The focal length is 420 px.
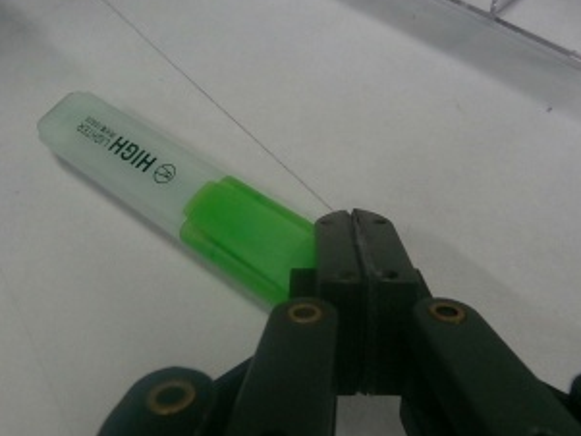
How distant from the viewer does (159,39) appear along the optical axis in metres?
0.184

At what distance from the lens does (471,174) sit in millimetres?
120

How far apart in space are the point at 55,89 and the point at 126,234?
0.088m

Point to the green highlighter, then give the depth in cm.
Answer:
(184,197), 12.2 cm

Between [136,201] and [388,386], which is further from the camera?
[136,201]

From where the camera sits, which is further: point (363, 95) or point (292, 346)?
point (363, 95)

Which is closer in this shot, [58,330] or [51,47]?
[58,330]

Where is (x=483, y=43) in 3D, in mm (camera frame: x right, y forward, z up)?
(67, 142, 61)

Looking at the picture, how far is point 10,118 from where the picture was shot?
17.9 cm

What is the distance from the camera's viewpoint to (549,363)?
9.3cm

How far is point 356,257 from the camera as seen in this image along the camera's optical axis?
8.1cm

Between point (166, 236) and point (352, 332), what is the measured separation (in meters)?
0.079

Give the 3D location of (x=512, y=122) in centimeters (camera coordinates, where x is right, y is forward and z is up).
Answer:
(6.8, 12.5, 2.9)

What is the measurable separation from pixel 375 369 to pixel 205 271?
66mm

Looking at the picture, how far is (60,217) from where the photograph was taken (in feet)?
0.482

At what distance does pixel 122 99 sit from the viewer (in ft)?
0.556

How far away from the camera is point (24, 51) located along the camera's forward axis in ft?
0.662

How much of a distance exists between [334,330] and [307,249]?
30 millimetres
